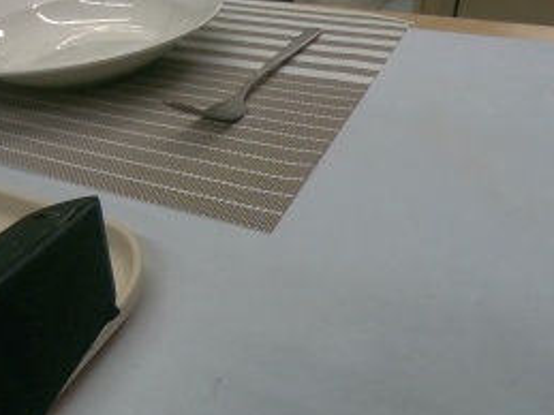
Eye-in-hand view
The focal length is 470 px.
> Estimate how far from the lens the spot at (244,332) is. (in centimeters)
16.3 centimeters
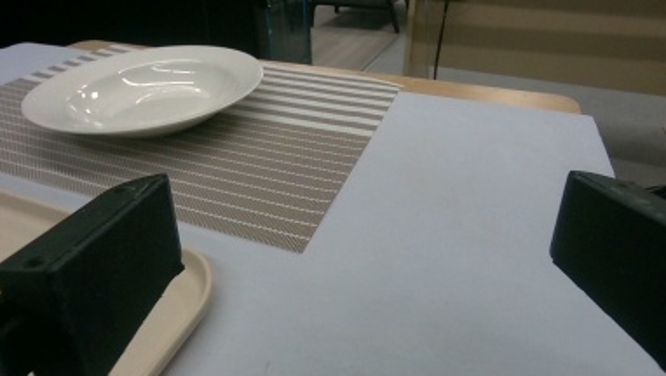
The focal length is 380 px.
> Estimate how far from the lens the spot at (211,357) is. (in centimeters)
17.7 centimeters
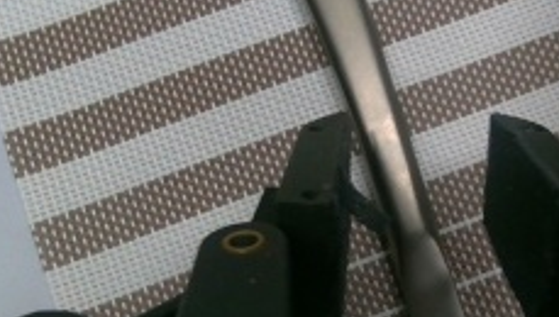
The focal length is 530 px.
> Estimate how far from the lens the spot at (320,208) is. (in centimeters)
7.4 centimeters
